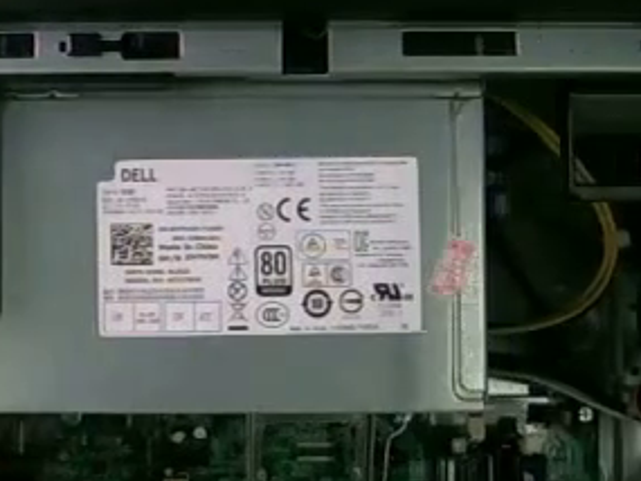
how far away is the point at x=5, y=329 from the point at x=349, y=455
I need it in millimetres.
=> 186
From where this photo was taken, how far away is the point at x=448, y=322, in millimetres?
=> 221
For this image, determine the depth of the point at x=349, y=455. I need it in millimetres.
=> 356
